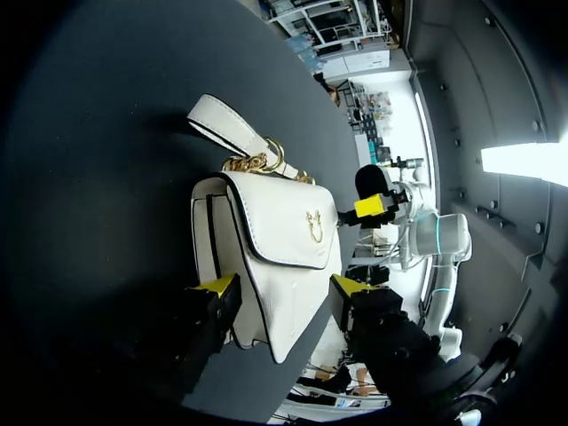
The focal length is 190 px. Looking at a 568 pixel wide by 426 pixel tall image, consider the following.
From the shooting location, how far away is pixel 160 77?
93 millimetres

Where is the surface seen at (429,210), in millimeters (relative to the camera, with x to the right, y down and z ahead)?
(358, -2, 358)

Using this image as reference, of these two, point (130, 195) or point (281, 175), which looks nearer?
point (130, 195)

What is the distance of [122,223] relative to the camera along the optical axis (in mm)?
79

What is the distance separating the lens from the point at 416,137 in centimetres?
407.4

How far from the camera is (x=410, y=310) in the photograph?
13.558 ft

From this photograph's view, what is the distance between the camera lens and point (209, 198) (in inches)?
4.50

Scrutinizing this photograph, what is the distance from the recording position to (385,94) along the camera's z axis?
4.13m

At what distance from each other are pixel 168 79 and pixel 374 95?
599.8 centimetres

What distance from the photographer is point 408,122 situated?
4.08 m

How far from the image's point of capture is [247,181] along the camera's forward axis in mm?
114

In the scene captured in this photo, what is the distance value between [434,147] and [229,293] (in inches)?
226.50

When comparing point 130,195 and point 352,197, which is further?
point 352,197

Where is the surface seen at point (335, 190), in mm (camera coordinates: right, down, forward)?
(151, -62, 530)

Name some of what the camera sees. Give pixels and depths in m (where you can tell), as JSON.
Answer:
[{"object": "short white strap", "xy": [226, 124], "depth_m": 0.095}, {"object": "gold chain", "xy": [262, 161]}, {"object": "gold clasp", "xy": [314, 224], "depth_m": 0.185}]

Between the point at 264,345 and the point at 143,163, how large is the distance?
0.22 metres

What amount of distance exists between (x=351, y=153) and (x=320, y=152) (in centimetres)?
62.8

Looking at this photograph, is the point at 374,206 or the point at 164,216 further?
the point at 374,206
